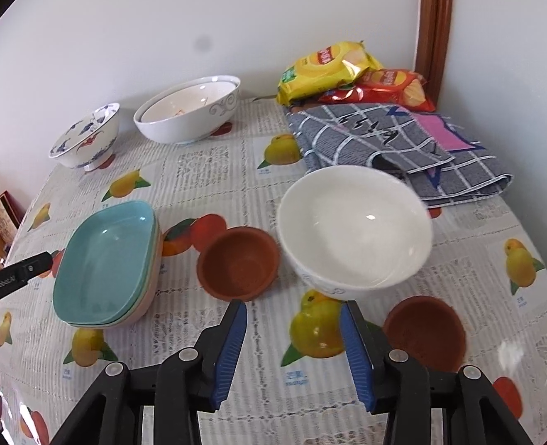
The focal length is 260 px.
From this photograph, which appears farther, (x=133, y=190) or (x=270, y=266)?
(x=133, y=190)

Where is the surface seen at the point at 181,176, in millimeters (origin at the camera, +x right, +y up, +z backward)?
(-131, 66, -343)

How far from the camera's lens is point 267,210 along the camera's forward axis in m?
0.280

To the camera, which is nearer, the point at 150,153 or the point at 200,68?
the point at 150,153

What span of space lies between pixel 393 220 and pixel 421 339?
10.3 cm

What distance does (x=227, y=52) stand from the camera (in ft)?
1.441

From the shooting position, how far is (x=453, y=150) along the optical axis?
0.893ft

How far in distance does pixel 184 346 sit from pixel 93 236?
0.190 metres

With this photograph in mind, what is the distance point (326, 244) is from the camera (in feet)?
0.736

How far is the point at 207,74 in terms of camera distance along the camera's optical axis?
468mm

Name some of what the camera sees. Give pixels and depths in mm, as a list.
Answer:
- white bowl (354,229): 227 mm

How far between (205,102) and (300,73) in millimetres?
198

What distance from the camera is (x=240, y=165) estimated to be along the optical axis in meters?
0.341

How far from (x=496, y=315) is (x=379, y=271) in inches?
5.30

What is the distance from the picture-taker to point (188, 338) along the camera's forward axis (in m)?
0.195

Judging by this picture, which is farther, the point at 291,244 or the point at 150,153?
the point at 150,153

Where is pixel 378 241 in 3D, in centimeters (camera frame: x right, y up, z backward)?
(9.4, -1.6, -21.6)

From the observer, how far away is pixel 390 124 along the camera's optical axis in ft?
1.005
